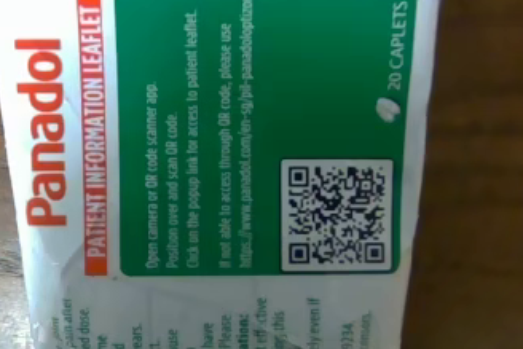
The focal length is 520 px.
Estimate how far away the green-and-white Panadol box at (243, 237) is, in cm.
6.5
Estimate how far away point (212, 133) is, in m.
0.063
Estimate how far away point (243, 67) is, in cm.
6.1
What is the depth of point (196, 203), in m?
0.064
